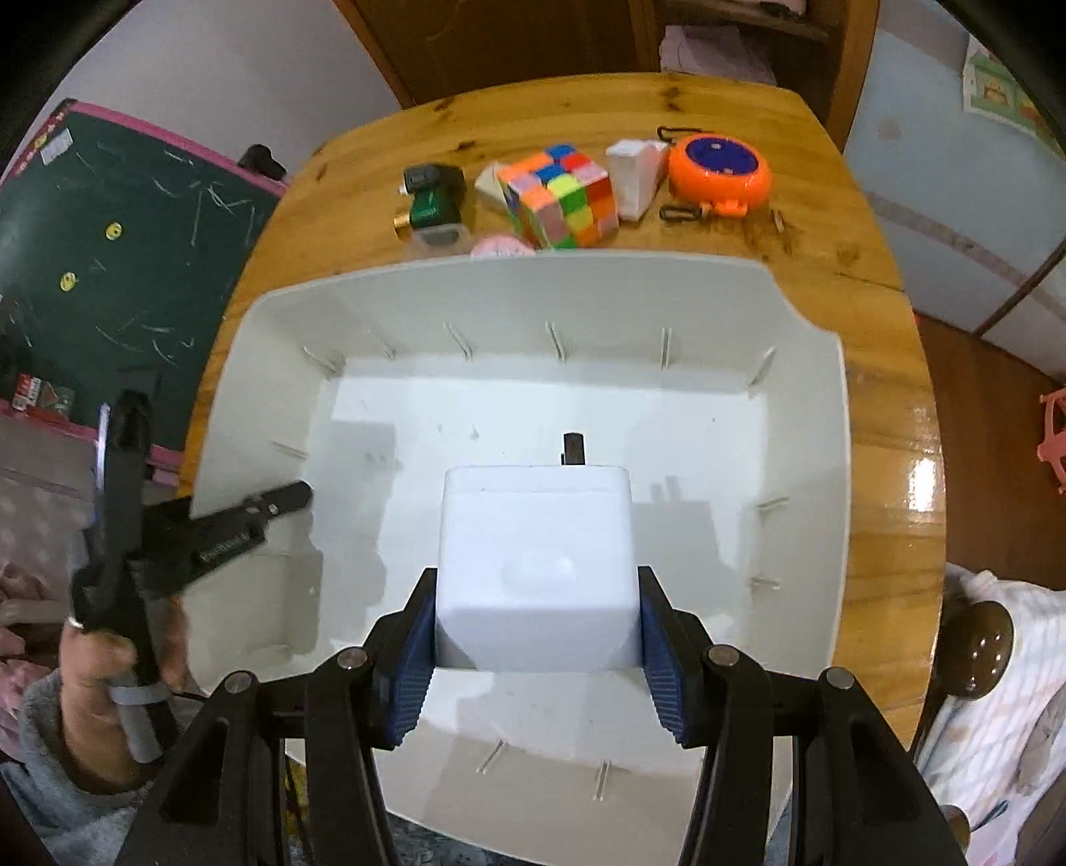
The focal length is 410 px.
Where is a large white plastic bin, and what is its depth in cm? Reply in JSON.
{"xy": [220, 399], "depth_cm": 19.3}
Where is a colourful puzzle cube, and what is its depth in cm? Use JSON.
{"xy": [559, 197], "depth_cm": 20.1}
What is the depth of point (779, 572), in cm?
15.4
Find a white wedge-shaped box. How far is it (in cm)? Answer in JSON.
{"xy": [635, 177], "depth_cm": 21.0}
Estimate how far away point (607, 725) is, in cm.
18.8
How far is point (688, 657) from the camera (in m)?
0.072
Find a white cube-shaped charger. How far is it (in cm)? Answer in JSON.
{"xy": [533, 567], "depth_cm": 9.2}
